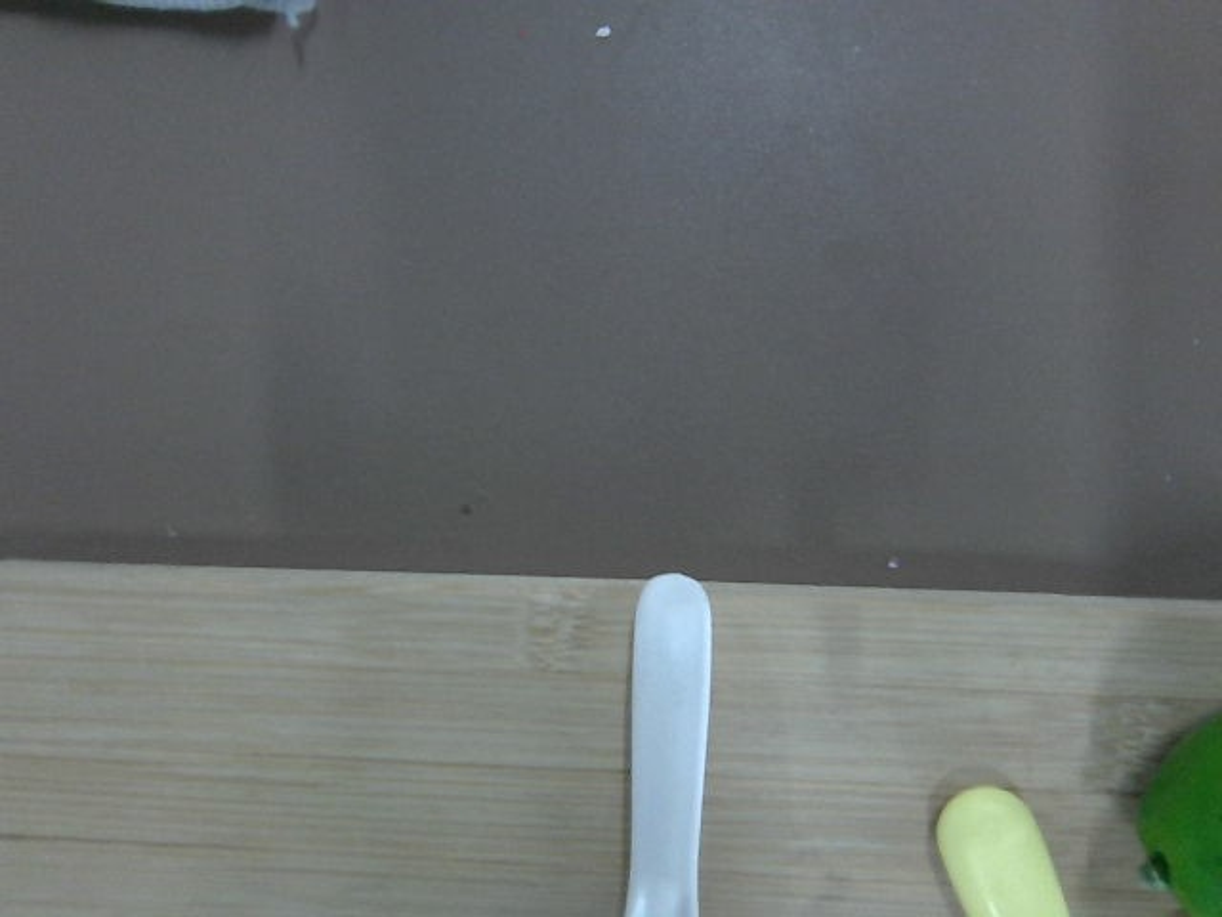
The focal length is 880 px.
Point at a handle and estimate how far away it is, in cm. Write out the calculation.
Pixel: (673, 640)
Opposite edges: (632, 744), (705, 746)
Size in the image = √((705 - 632)² + (746 - 744)²) = 73 px
Actual size ≈ 1.6 cm
Depth = focal length · actual size / size in the image = 880 · 1.6 / 73 = 19.3 cm
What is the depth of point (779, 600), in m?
0.202
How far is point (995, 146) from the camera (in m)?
0.215
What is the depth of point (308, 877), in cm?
20.5
